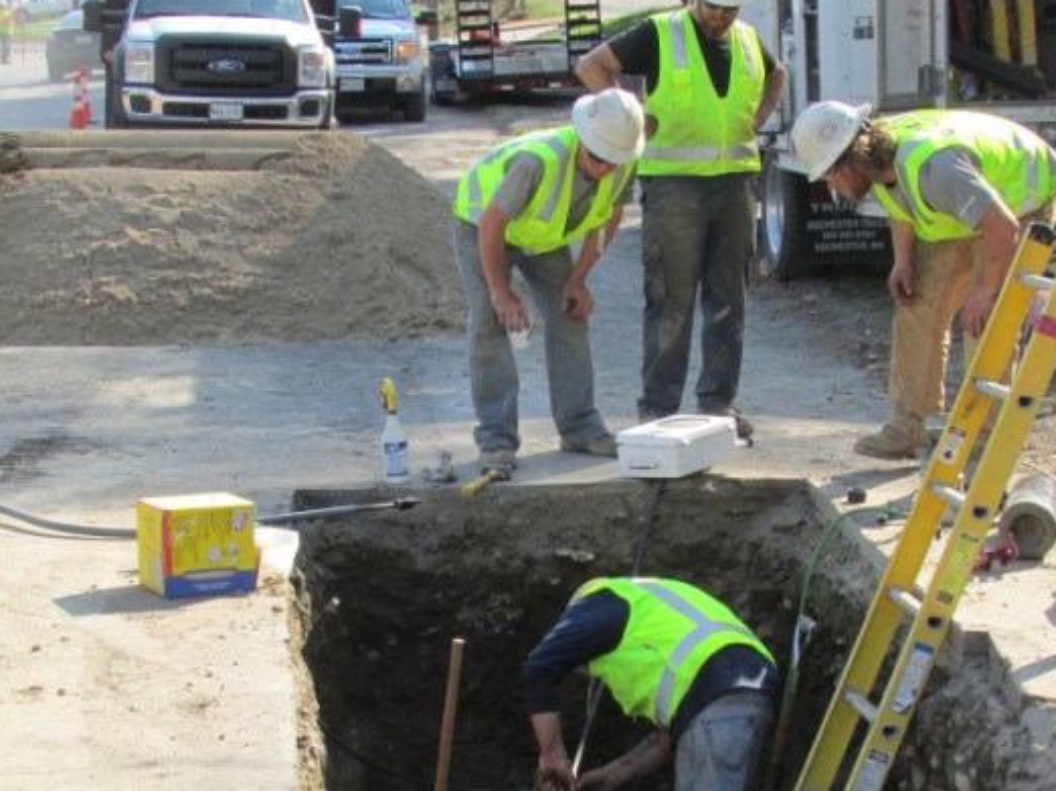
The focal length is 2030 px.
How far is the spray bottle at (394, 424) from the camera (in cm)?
792.4
